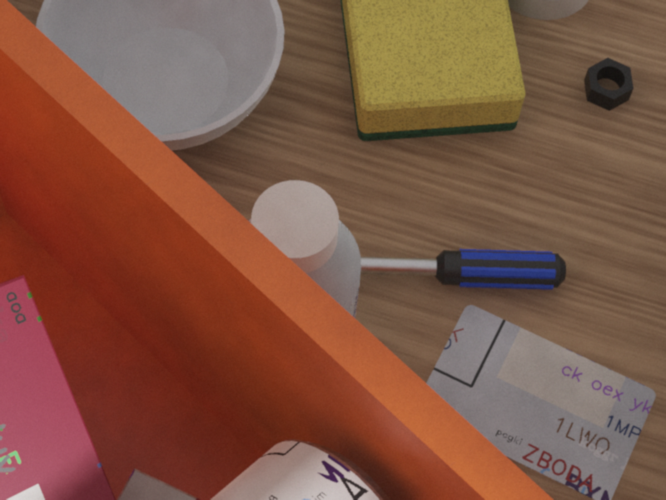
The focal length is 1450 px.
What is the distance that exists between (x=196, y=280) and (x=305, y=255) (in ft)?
0.138

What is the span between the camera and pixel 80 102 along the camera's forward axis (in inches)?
17.71

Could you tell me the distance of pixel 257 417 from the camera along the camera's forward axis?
0.529 m

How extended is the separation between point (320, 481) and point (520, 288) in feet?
0.650

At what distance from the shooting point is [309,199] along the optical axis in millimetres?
500

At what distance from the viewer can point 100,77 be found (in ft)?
2.126

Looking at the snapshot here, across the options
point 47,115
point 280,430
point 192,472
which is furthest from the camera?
point 192,472

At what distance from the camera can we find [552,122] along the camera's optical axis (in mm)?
651

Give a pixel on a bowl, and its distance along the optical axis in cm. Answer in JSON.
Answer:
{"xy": [173, 58], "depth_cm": 65.5}

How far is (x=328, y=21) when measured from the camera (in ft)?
2.204

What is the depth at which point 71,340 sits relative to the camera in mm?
594

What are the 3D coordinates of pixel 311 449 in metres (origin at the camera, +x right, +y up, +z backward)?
(-0.007, -0.061, -0.447)

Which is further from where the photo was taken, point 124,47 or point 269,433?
point 124,47

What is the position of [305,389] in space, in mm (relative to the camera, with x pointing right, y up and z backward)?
(-9, -44, -457)

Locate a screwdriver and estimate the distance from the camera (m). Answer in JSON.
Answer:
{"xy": [478, 268], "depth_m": 0.601}

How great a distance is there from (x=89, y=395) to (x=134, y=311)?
0.046 m

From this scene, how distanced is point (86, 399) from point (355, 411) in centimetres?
18.4

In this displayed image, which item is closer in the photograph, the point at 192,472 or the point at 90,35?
the point at 192,472

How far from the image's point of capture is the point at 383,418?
1.371ft
